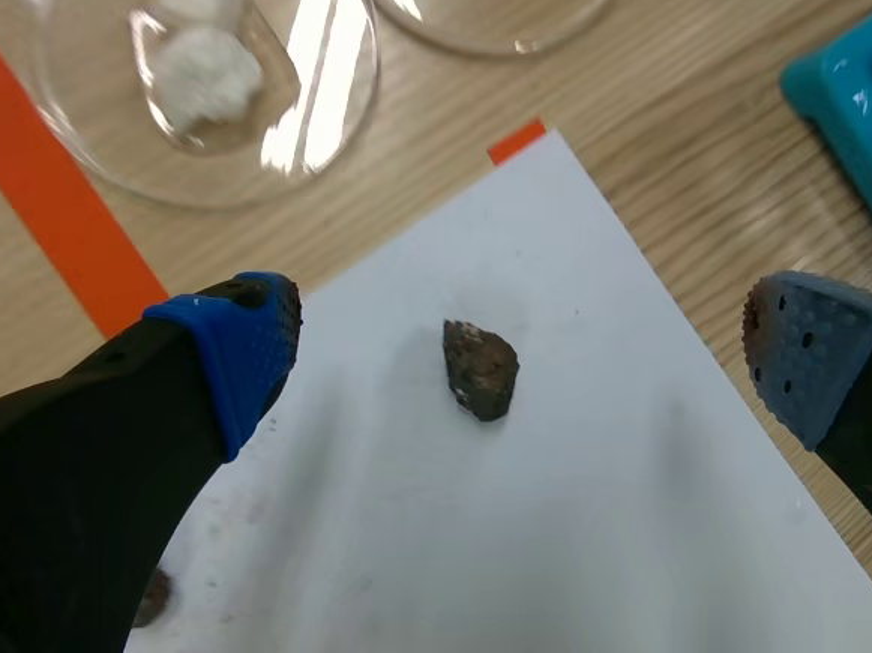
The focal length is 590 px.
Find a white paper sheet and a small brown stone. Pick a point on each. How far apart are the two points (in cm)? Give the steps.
White paper sheet: pixel (589, 535), depth ~ 16.9 cm
Small brown stone: pixel (482, 368), depth ~ 14.9 cm
Difference across the image ~ 5.9 cm
Depth difference = 16.9 - 14.9 = 2.0 cm
Total distance = sqrt(difference across the image**2 + depth difference**2) = sqrt(5.9**2 + 2.0**2) = 6.2 cm
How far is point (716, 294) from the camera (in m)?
0.180
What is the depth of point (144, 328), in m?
0.084
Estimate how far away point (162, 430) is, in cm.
8.0
